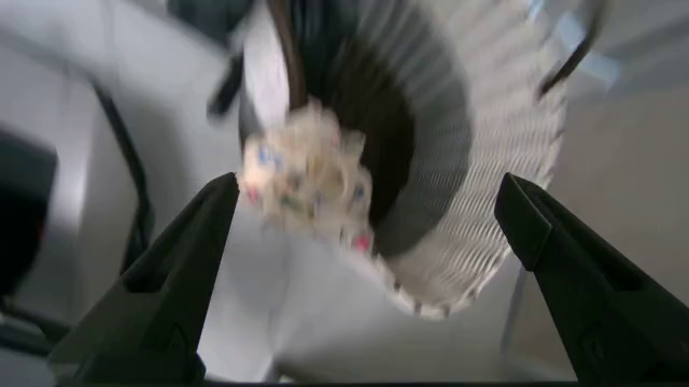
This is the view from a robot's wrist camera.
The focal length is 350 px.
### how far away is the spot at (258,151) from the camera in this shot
The spot at (258,151) is at a depth of 27.3 centimeters.

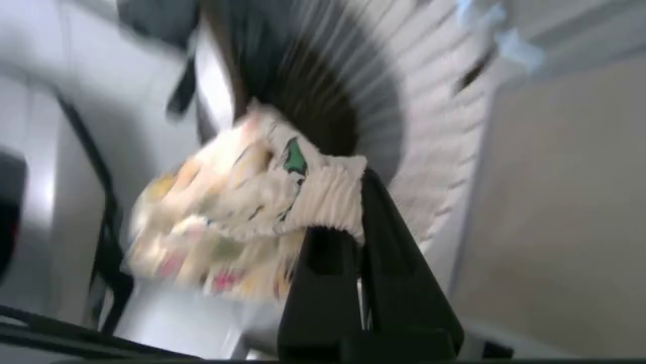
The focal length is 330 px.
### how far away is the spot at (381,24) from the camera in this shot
The spot at (381,24) is at a depth of 50.7 centimeters.

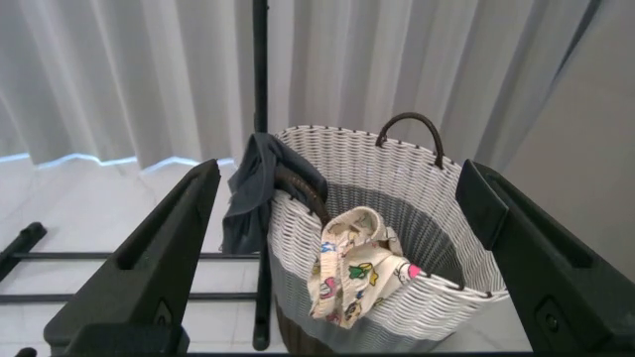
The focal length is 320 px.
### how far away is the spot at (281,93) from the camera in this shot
The spot at (281,93) is at a depth of 119.3 centimeters.

